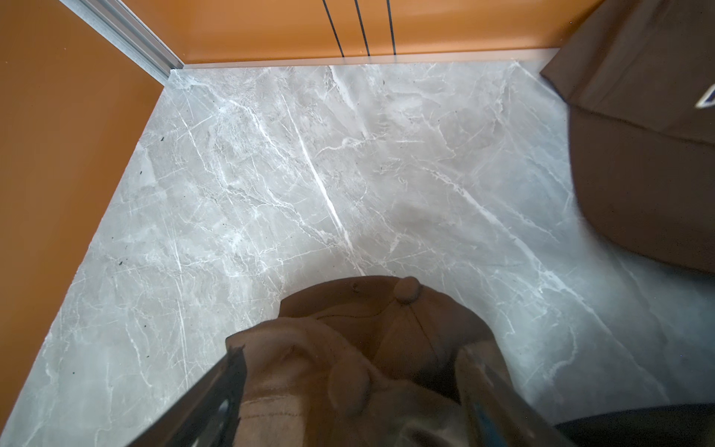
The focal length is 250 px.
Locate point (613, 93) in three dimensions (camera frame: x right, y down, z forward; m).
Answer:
(0.210, -0.092, 0.198)

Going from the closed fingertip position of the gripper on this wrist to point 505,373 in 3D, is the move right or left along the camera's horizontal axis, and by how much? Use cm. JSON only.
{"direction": "right", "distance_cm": 8.4}

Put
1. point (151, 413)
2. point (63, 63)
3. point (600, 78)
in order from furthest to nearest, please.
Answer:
point (63, 63), point (151, 413), point (600, 78)

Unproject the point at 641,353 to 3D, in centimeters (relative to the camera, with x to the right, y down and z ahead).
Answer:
(19.9, 8.6, 17.1)

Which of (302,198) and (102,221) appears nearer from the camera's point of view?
(302,198)

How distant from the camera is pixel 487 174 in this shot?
0.232 metres

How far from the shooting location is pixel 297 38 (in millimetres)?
340

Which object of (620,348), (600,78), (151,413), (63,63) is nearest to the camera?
(620,348)

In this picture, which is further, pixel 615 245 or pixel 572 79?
pixel 572 79

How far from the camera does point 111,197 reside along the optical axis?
41.2 centimetres

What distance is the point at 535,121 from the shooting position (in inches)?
9.17

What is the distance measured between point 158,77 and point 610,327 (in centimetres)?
66.9

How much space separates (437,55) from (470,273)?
0.749ft

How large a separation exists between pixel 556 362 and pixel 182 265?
0.377m

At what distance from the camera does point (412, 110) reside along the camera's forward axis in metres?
0.273

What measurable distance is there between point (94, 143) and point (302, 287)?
41.1 centimetres

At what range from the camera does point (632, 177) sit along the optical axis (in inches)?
7.21

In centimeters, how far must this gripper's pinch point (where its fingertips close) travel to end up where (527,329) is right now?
16.9

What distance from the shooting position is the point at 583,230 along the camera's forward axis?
0.653 ft

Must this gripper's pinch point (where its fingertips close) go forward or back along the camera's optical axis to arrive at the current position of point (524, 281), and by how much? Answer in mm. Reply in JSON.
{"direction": "forward", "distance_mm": 106}

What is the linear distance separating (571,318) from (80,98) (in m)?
0.634

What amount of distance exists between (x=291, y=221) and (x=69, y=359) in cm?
33.1

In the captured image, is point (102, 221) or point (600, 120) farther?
point (102, 221)

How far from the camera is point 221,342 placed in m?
0.261

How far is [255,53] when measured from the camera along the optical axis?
1.260 ft

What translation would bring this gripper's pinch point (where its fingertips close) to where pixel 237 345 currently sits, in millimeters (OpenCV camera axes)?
(-65, 17, 48)

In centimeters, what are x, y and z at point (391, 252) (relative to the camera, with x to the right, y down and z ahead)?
(4.0, 3.0, 23.7)
